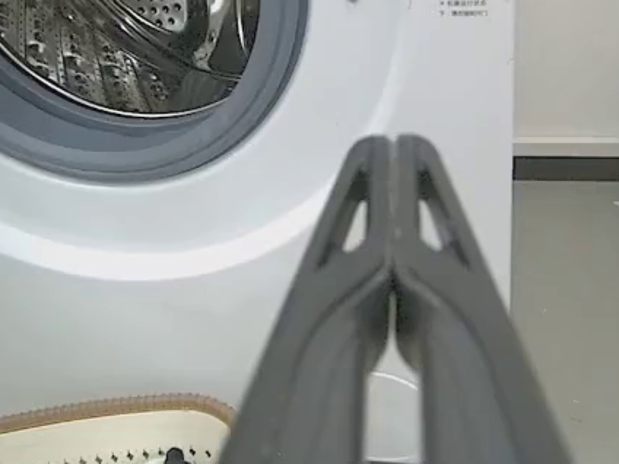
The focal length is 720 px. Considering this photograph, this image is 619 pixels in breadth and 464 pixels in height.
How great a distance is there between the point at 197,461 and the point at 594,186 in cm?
71.2

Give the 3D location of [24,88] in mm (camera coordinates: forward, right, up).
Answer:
(619, -241, 123)

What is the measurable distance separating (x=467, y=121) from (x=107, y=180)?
0.948 feet

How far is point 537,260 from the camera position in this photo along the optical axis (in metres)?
0.922

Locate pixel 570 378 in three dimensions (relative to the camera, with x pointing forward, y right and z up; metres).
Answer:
(0.763, 0.274, -0.154)

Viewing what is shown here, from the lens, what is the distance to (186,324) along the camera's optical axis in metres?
0.625

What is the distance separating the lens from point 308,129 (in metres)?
0.507

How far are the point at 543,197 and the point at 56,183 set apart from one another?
0.700 metres

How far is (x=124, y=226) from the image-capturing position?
1.968ft

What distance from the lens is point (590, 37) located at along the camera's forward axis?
0.903 metres

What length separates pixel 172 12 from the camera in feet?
2.909

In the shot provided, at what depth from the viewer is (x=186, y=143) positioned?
0.539 metres

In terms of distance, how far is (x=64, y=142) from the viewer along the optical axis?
22.74 inches

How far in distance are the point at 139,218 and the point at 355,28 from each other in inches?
9.64

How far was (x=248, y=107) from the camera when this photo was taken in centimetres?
50.7

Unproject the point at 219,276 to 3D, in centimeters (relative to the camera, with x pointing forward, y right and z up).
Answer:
(58.6, -7.0, -3.3)
